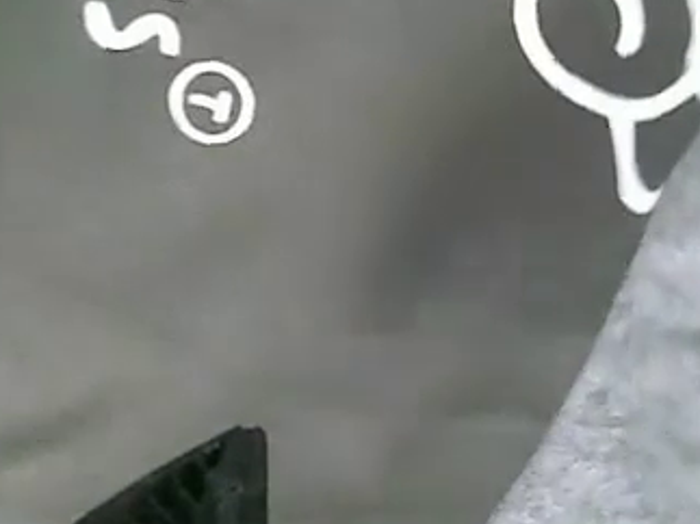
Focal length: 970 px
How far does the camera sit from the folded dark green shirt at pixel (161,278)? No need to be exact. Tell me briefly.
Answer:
18 cm from the camera.
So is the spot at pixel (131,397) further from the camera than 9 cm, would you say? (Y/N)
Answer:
Y
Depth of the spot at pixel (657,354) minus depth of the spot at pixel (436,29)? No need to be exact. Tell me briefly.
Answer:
Roughly 3 cm farther from the camera.
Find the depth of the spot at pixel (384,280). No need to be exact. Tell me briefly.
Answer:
The camera is 18 cm from the spot at pixel (384,280).
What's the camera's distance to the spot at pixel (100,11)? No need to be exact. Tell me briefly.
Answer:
Approximately 16 cm.
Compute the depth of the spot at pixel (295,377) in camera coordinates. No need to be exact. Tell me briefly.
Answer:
Looks like 18 cm.
